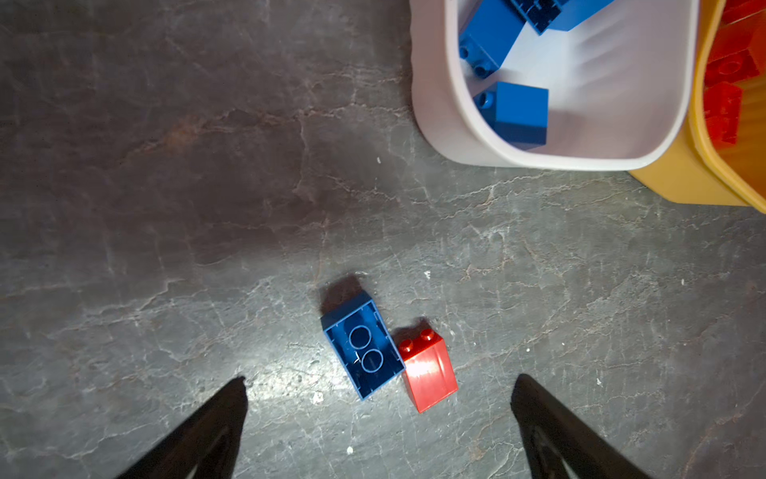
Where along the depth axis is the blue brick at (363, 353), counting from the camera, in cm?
approx. 15.8cm
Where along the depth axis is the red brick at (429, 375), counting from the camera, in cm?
approx. 17.8cm
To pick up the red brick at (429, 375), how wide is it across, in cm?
approx. 3.4cm
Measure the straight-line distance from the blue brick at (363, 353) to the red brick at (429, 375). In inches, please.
approx. 2.0in
